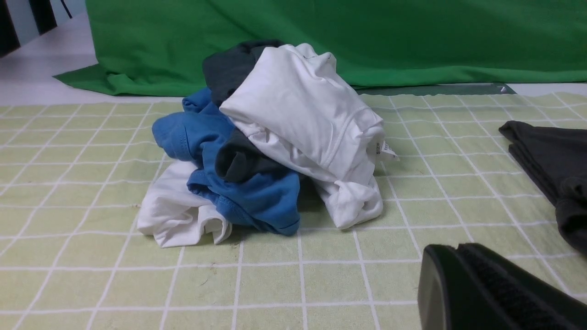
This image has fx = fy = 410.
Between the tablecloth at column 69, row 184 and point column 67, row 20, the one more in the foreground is the tablecloth at column 69, row 184.
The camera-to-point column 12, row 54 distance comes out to 30 inches.
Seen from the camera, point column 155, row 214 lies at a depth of 13 inches.
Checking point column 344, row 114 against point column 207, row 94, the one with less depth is point column 344, row 114.
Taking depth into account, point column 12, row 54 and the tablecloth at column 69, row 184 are 20 inches apart.
